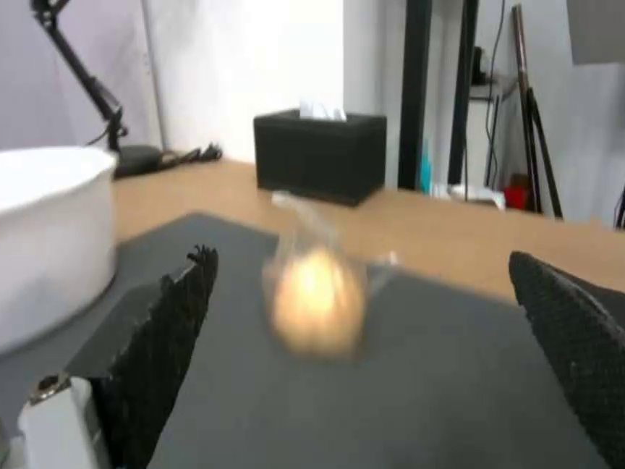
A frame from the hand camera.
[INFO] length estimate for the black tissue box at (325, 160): 0.229 m
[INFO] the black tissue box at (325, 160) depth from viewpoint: 0.562 m
